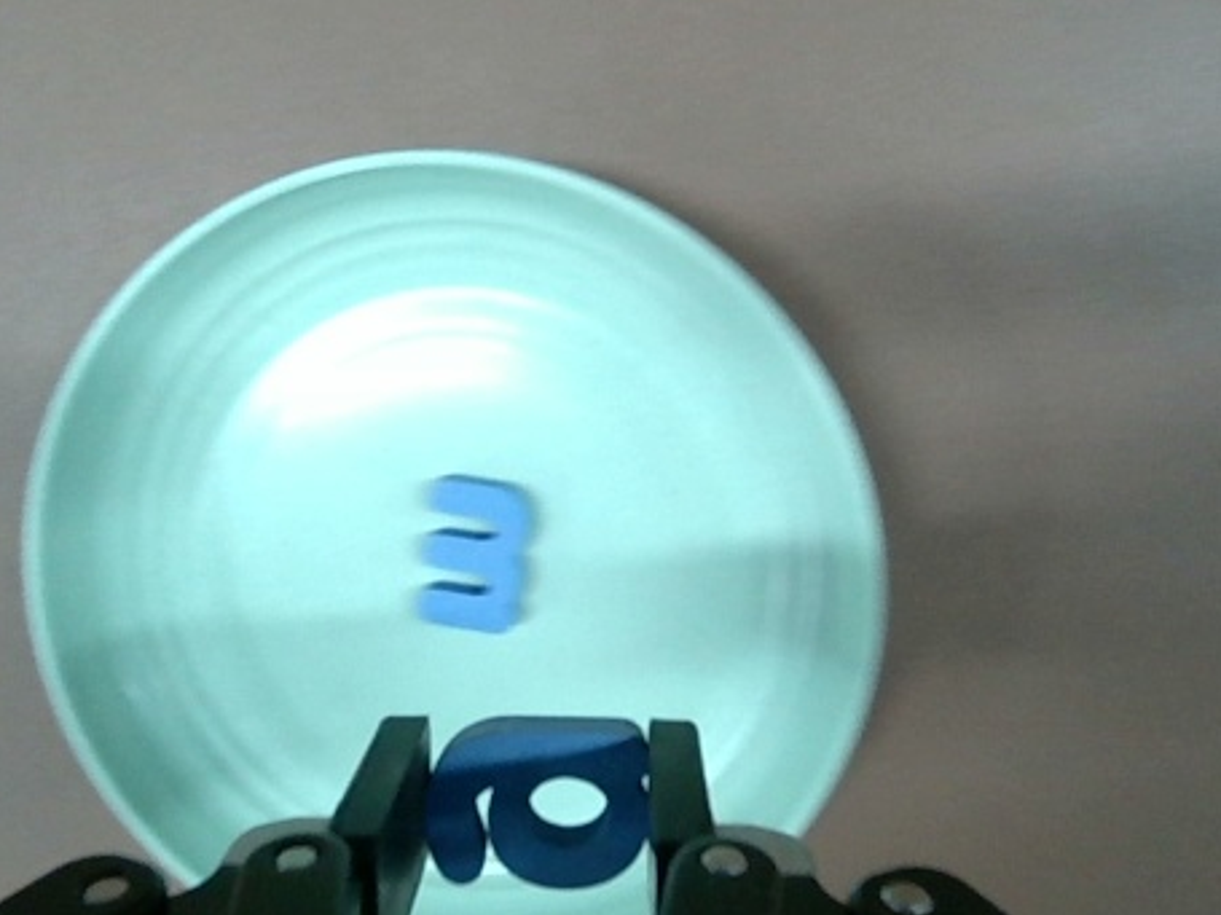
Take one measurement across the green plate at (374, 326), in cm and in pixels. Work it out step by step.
Physical span ≈ 19.5 cm
Opposite edges: (24, 537), (864, 470)
Span in the image = √((864 - 24)² + (537 - 470)²) = 843 px
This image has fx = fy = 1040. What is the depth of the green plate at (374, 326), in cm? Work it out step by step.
Distance from the camera = focal length · physical span / span in the image = 1040 · 19.5 / 843 = 24.1 cm
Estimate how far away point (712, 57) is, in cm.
24.3
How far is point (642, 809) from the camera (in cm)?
15.2
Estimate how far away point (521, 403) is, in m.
0.254
